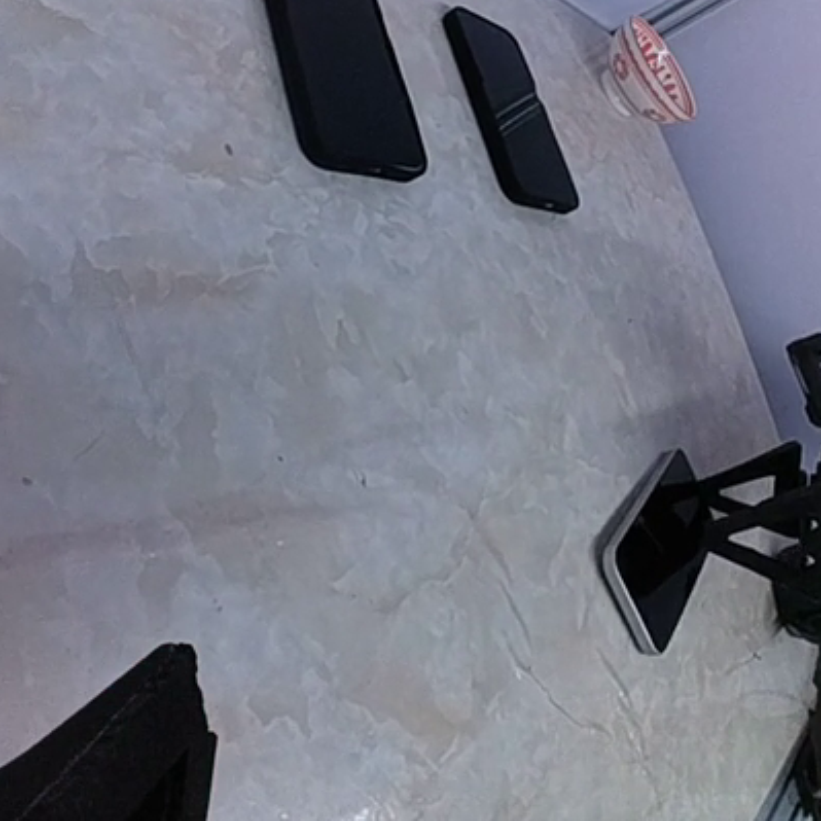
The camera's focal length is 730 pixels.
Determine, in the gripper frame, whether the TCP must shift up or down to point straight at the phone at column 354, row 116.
up

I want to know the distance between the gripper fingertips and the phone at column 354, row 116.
about 282mm

